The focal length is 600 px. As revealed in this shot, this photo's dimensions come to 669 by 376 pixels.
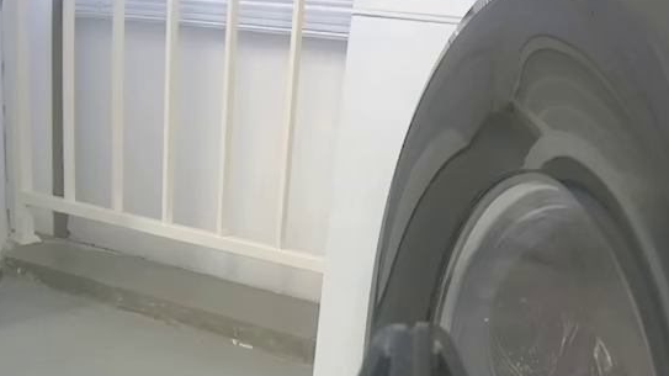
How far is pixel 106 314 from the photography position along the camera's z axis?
5.396ft

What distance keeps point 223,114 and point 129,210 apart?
41.0cm

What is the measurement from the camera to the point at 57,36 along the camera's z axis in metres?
1.714

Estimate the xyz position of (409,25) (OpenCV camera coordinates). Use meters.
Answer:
(0.061, -0.126, 0.501)

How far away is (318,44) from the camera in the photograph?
137.9 cm

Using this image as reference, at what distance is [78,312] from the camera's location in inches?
64.86

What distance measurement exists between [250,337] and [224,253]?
0.927 feet

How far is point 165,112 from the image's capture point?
5.207 ft

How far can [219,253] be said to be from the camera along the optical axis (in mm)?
1648

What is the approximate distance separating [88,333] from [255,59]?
779 mm

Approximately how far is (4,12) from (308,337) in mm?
1107

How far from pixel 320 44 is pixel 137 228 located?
70.1 centimetres

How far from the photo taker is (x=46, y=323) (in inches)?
61.67

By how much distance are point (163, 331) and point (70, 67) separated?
0.710 m

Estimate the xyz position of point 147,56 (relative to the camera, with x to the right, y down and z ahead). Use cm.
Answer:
(-44.8, -30.8, 159.6)

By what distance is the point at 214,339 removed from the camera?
152.6cm

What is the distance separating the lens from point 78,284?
65.84 inches

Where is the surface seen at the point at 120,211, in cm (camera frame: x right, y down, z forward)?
(-56.1, 7.4, 168.0)
